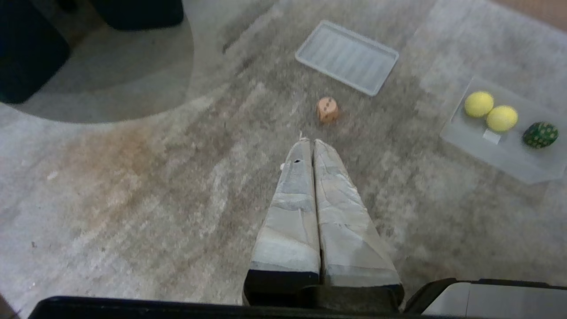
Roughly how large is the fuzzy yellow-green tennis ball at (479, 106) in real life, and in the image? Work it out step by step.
True size ≈ 6.8 cm
Opposite edges: (479, 91), (479, 117)
Apparent size = 117 − 91 = 26 px
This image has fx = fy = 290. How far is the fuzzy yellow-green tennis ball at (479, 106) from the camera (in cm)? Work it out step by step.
Depth = focal length × true size ÷ apparent size = 290 × 6.8 ÷ 26 = 75.8 cm
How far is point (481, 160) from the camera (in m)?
0.75
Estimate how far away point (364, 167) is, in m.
0.74
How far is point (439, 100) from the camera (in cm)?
81.6
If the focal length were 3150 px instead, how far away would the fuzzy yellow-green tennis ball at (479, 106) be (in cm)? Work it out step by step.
Depth = focal length × true size ÷ apparent size = 3150 × 6.8 ÷ 26 = 823.8 cm
